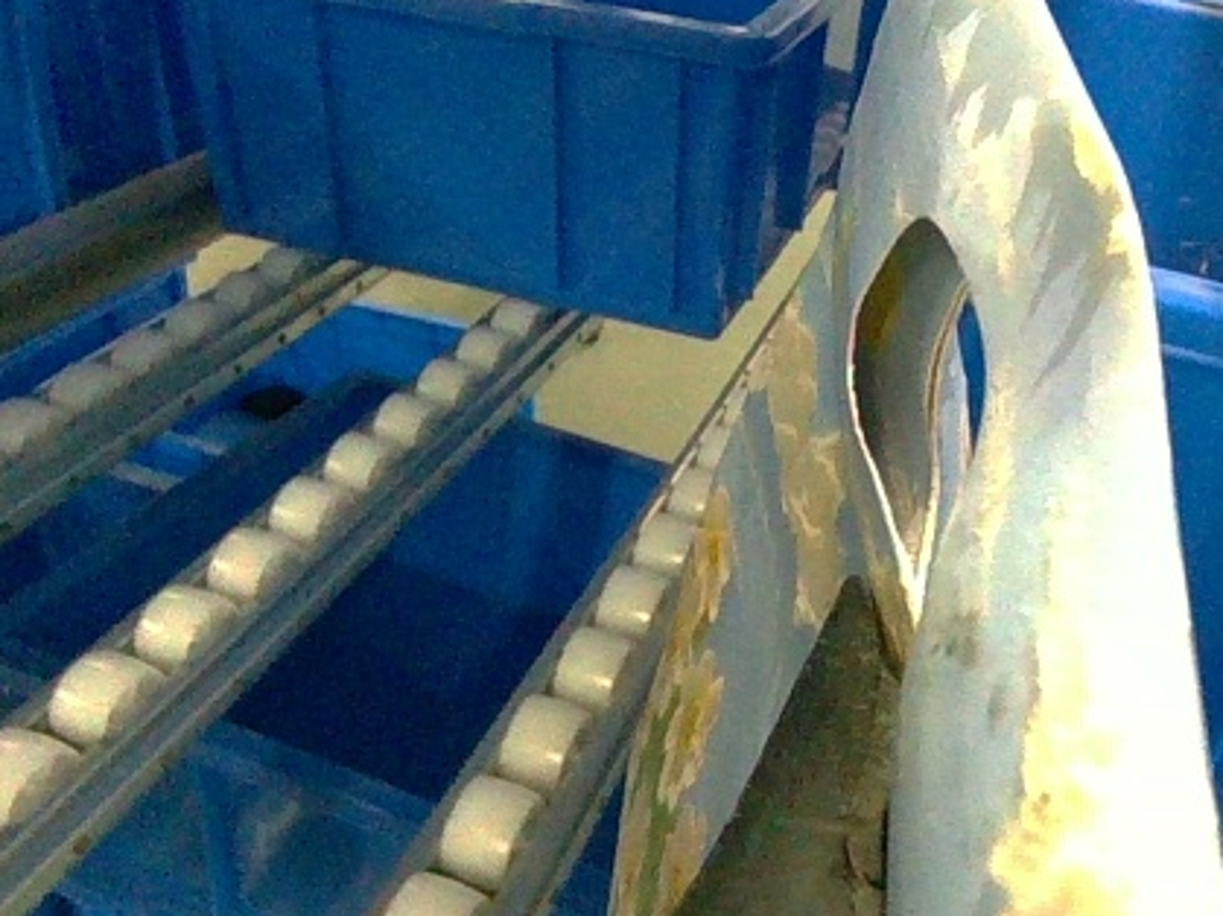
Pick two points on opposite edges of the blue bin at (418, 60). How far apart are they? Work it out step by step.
Physical span ≈ 33.6 cm
Edge pixels: (185, 26), (817, 120)
Span in the image = sqrt((817 - 185)^2 + (120 - 26)^2) = 639 px
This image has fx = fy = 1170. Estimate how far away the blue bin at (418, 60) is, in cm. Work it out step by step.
Depth = focal length * physical span / span in the image = 1170 * 33.6 / 639 = 61.5 cm
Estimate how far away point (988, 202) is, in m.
0.083
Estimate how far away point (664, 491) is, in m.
0.521
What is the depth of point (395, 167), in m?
0.605
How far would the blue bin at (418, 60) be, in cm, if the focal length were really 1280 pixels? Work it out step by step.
Depth = focal length * physical span / span in the image = 1280 * 33.6 / 639 = 67.3 cm
